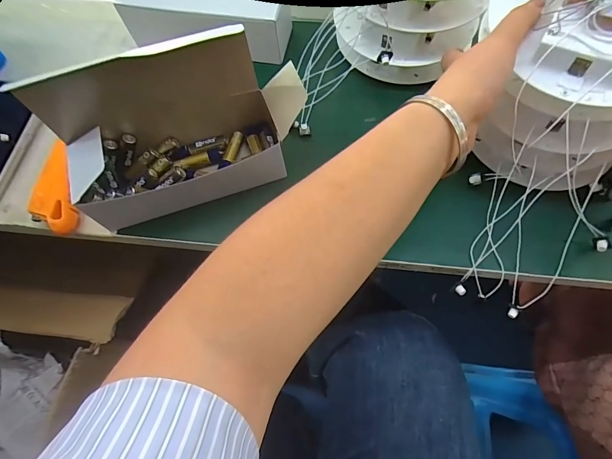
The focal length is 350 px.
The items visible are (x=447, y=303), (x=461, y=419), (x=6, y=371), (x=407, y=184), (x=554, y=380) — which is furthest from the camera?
(x=447, y=303)

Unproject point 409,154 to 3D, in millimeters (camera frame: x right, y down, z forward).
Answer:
(59, -42, 196)

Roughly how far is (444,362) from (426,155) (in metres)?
0.23

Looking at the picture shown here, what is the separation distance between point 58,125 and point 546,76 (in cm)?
36.8

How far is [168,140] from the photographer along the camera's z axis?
1.094ft

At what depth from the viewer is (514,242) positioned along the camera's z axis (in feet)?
0.95

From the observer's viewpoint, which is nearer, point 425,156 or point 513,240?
point 425,156

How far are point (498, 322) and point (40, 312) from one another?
3.389ft

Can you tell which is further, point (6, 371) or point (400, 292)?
point (400, 292)

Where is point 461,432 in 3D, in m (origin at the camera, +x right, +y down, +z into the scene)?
(0.150, 0.195, 0.317)

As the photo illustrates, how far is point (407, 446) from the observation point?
1.021ft

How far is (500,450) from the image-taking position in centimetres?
91.6

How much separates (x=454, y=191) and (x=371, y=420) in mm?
237

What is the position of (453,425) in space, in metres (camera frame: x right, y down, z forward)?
(0.142, 0.187, 0.316)

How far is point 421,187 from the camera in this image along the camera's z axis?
21.3 centimetres

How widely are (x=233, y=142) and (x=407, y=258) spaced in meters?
0.20

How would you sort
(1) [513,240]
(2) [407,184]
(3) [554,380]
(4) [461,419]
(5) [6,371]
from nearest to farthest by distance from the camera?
(2) [407,184] < (1) [513,240] < (4) [461,419] < (3) [554,380] < (5) [6,371]

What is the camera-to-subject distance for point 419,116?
20.1 centimetres

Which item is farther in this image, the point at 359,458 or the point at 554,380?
the point at 554,380

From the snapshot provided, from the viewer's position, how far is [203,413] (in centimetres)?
13.1

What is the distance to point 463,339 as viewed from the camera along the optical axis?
3.159 ft

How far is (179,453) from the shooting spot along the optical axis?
11.8cm

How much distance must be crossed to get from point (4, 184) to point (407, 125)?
14.03 inches
